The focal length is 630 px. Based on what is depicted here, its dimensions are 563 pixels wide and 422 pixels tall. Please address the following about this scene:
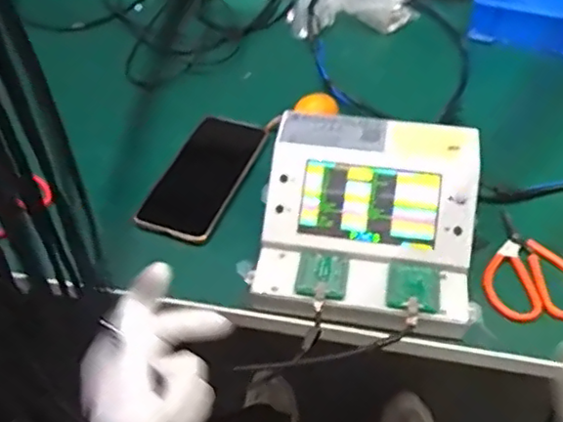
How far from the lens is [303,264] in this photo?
0.516 meters

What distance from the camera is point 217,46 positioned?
0.765 metres

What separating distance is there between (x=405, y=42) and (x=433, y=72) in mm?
59

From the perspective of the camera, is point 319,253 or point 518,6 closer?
point 319,253

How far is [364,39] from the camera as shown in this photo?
80.4 cm

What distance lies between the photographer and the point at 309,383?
4.123ft

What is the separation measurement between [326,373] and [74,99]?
0.789 meters

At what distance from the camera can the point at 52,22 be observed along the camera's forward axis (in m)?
0.820

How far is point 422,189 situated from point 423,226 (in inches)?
1.21

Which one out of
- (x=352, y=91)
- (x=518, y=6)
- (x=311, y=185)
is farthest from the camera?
(x=352, y=91)

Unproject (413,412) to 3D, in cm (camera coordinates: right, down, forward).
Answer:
(23.6, 35.9, 111.8)

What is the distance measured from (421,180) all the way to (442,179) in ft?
0.054

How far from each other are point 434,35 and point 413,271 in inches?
16.72

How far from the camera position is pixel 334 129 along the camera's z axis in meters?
0.550

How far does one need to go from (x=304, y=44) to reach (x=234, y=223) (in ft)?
1.029

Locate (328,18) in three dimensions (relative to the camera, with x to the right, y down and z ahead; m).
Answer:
(0.059, -0.241, 0.783)

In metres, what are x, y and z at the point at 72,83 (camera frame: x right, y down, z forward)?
(-0.238, -0.145, 0.712)

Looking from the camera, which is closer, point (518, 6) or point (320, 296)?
point (320, 296)

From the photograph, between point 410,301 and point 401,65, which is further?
point 401,65

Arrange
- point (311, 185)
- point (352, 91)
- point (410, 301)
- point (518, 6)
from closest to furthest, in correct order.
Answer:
point (410, 301) < point (311, 185) < point (518, 6) < point (352, 91)

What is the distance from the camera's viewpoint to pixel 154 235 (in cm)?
57.8

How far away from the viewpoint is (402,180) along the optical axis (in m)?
0.522

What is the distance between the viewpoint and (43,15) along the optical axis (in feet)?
2.722
